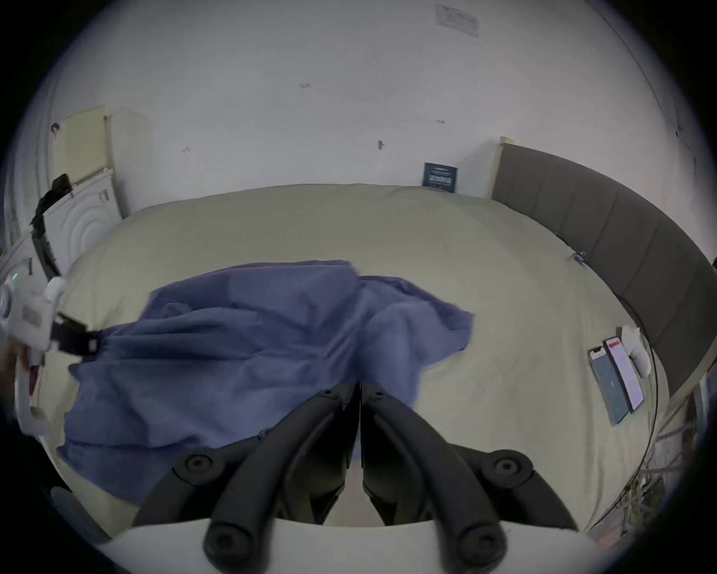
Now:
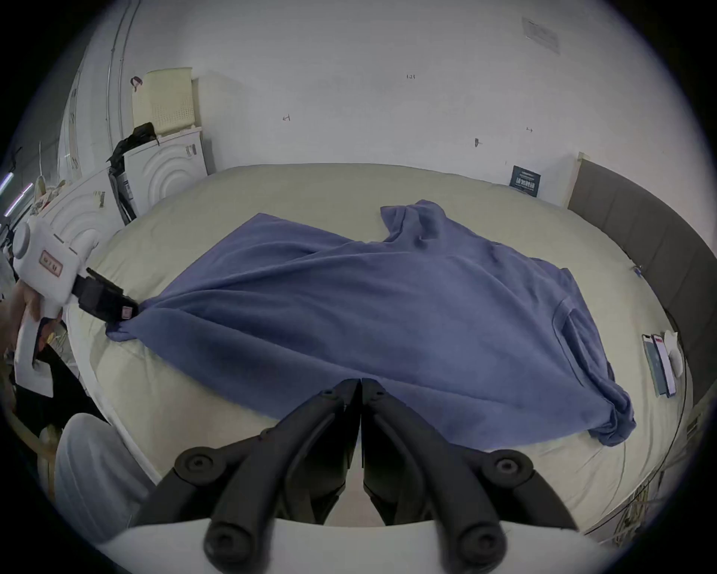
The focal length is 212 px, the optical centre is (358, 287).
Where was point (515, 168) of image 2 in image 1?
[427, 165]
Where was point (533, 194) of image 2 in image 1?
[450, 190]
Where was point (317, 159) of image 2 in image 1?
[218, 189]
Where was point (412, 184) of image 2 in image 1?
[292, 210]
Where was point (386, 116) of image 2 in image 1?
[280, 133]
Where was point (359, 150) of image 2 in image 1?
[257, 173]
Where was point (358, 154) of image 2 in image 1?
[257, 179]
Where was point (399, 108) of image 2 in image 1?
[293, 122]
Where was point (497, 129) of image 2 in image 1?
[403, 127]
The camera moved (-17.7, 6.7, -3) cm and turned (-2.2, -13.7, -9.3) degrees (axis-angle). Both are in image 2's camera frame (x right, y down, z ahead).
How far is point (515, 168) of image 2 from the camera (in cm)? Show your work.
Match in image 1: (427, 165)
Lens distortion: too large to triangulate
Depth by eye ≈ 75.8 cm
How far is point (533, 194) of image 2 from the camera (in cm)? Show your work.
Match in image 1: (450, 190)
Lens distortion: too large to triangulate
Depth by eye ≈ 79.6 cm
